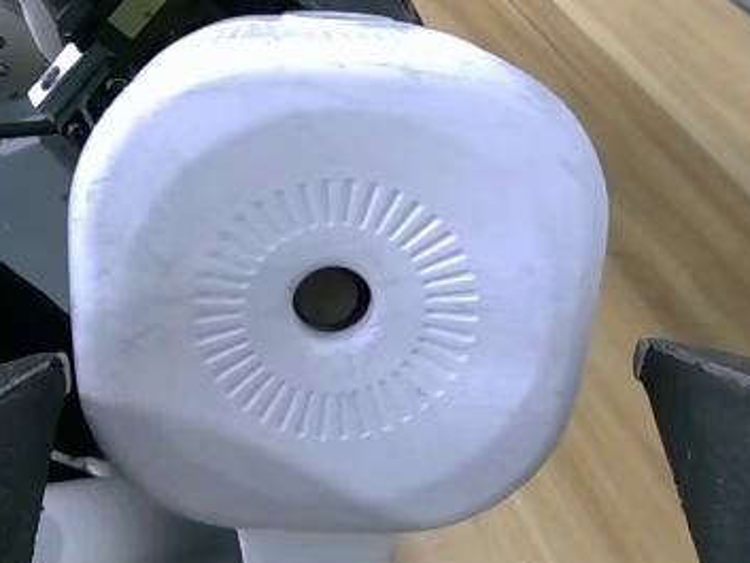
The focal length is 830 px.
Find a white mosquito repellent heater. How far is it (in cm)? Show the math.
Pixel: (338, 215)
Endpoints: (73, 308), (593, 308)
Span in the image = 593 - 73 = 520 px
Real span ~ 5.9 cm
Distance = focal length * real span / span in the image = 830 * 5.9 / 520 = 9.4 cm
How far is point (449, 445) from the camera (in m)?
0.090
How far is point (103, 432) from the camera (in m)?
0.099
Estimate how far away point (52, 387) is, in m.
0.097
